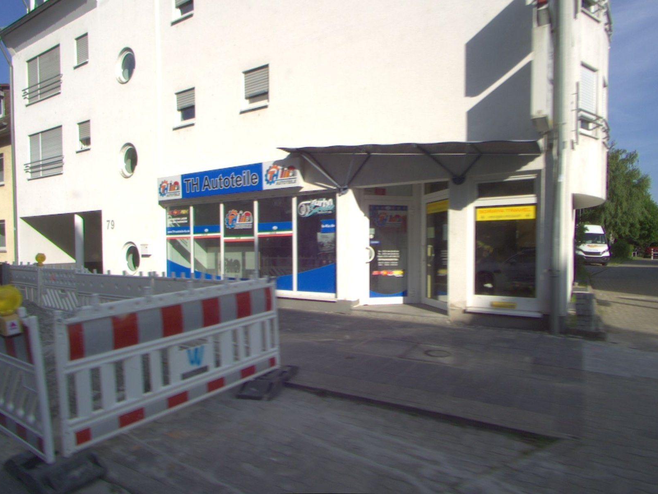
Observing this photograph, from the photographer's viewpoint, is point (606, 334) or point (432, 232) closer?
point (606, 334)

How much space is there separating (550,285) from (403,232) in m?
3.72

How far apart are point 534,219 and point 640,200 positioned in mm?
43317

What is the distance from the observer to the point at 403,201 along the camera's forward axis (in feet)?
28.8

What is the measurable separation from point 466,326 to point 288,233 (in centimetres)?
431

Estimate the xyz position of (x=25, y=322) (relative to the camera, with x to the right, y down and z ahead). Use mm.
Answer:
(-2024, 481, 2663)

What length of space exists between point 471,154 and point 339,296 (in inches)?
143

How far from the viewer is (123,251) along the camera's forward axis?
1241 cm

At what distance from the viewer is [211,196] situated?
10.4m

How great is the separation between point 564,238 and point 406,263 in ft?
12.3

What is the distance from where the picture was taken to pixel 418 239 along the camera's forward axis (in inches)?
349

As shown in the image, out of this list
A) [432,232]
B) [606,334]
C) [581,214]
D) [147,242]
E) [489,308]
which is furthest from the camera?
[581,214]

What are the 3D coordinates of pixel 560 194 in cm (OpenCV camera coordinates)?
(350, -76, 618)

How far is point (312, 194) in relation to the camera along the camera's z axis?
8.85 meters

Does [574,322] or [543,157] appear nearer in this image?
[543,157]

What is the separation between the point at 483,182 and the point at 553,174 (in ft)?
3.46

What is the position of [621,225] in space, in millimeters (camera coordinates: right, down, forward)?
(27919, -1938, 38958)

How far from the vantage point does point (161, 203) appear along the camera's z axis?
1138 cm

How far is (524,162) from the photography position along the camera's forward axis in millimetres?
6595

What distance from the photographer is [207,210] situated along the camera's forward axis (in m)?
12.8

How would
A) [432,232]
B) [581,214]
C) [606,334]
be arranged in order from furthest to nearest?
[581,214] > [432,232] > [606,334]

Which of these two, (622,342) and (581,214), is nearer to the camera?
(622,342)

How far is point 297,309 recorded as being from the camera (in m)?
8.74
